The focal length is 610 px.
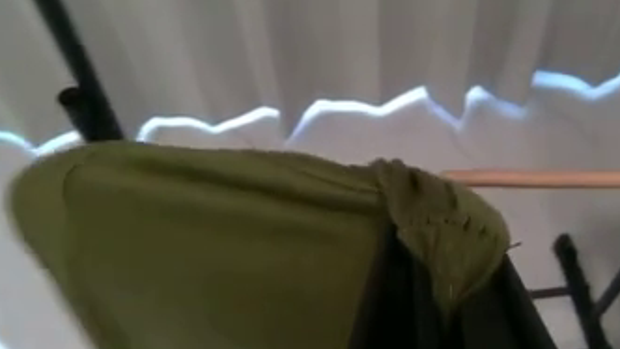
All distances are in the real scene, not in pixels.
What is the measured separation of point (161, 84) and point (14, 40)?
0.987 ft

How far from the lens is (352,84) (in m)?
1.504

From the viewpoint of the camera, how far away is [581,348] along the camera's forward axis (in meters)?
1.130

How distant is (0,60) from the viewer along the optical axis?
1.372 meters

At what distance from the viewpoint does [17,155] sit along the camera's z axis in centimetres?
151.4

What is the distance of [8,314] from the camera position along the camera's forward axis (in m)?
1.283

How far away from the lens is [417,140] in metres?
1.489

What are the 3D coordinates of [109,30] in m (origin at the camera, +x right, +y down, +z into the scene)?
(-0.409, -0.294, 1.342)

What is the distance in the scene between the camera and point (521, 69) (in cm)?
142.9

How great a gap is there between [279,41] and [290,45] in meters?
0.035

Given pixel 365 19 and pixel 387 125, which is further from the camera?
pixel 387 125

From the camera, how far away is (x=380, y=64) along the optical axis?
1435 millimetres

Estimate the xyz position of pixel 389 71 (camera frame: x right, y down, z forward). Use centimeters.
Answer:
(19.6, -24.4, 146.7)

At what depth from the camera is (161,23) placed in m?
1.328

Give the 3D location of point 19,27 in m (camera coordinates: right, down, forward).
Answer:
(-0.571, -0.290, 1.307)

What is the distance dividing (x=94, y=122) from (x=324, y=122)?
96.1cm

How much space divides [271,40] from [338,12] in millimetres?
157

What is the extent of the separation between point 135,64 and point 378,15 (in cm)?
54.8

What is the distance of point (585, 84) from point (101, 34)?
1.161m
